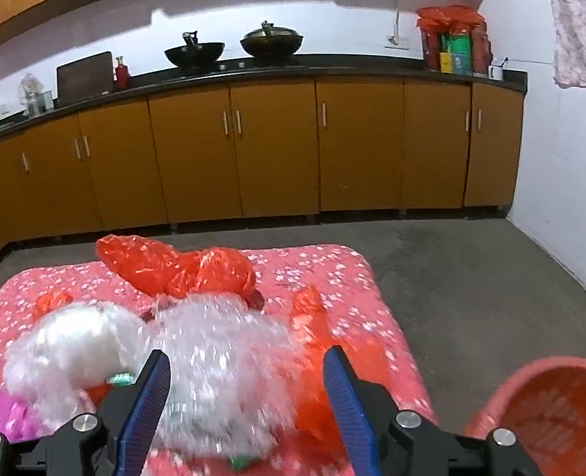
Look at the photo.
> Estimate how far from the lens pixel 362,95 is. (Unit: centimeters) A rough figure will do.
145 cm
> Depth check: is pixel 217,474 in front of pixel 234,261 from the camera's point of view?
Yes
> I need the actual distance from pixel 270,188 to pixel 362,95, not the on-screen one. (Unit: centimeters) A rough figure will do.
62 cm
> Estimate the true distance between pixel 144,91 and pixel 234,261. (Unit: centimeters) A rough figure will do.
139 cm
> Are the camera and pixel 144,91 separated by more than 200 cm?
No
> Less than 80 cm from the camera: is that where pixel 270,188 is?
No
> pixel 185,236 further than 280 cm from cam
No
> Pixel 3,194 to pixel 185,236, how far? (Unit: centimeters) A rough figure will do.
119 cm
